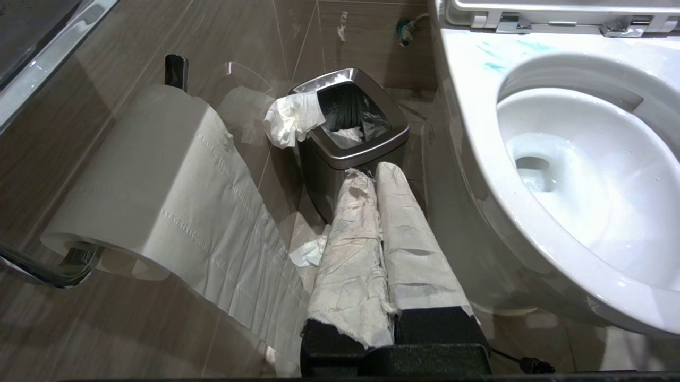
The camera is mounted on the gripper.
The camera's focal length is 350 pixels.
- the tissue seen at <294, 117> → the toilet paper roll seen at <163, 203> length: 18.7 in.
- the tissue seen at <294, 117> width, estimated: 4.1 in.
- the tissue seen at <294, 117> or the toilet paper roll seen at <163, 203> in front: The toilet paper roll.
